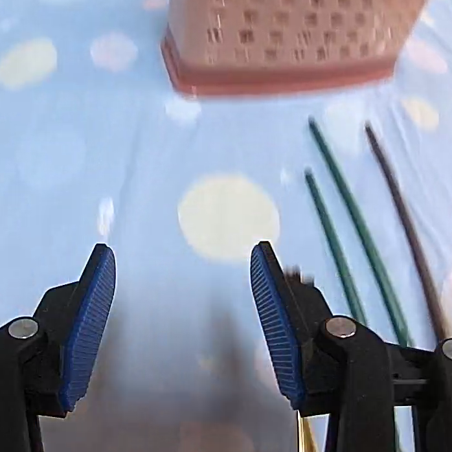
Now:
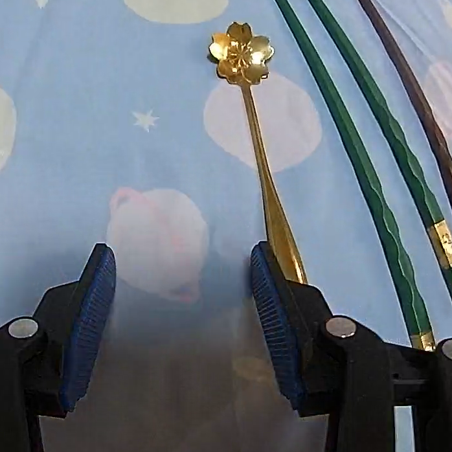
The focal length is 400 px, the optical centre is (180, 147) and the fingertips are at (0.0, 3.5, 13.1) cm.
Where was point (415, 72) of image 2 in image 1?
[436, 282]
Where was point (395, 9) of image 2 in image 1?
[426, 208]
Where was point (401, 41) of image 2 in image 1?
[428, 249]
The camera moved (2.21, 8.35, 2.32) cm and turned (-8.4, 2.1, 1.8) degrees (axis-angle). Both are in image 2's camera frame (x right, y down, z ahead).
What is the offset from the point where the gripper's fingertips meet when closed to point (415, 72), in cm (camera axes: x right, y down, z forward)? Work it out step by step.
Match in image 1: (436, 282)
Lens distortion: too large to triangulate
Depth ≈ 17.9 cm
Right of the camera ≈ 12.2 cm
Down from the camera ≈ -3.9 cm
From the fingertips = (right, down, depth) - fingertips = (12.2, -3.9, 17.9) - (0.0, 3.5, 13.1) = (12.2, -7.4, 4.8) cm
Is that point where the fingertips would close? no
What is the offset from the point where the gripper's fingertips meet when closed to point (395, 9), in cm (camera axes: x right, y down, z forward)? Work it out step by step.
Match in image 1: (426, 208)
Lens distortion: too large to triangulate
Depth ≈ 20.3 cm
Right of the camera ≈ 12.8 cm
Down from the camera ≈ -8.2 cm
From the fingertips = (right, down, depth) - fingertips = (12.8, -8.2, 20.3) - (0.0, 3.5, 13.1) = (12.8, -11.7, 7.2) cm
Is that point where the fingertips would close? no
